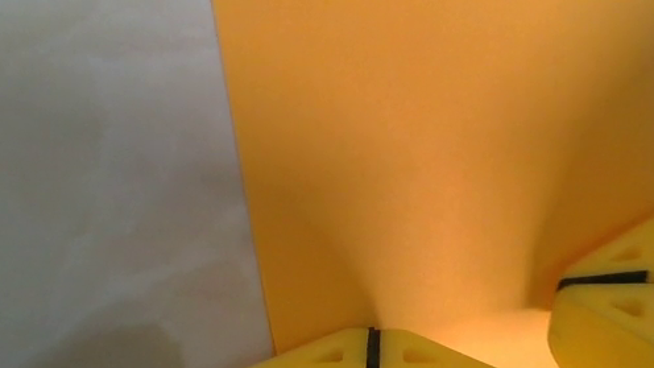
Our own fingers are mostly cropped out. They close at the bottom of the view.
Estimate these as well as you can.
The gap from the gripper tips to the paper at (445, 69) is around 2.1 inches.
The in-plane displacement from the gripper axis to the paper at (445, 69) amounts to 0.5 inches to the right and 1.8 inches up.
